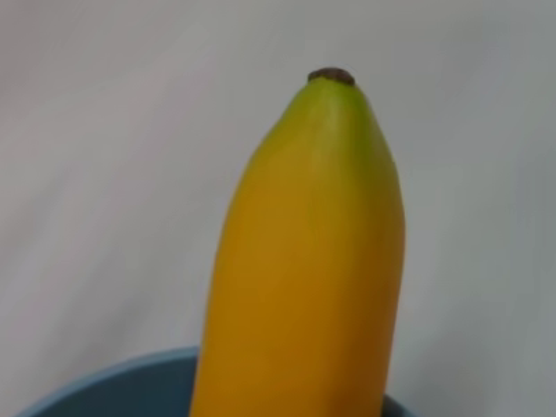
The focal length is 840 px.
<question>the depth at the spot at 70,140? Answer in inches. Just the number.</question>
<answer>13.7</answer>
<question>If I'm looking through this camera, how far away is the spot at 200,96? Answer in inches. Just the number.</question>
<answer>13.4</answer>
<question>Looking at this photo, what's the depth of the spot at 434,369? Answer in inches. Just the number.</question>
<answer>9.7</answer>
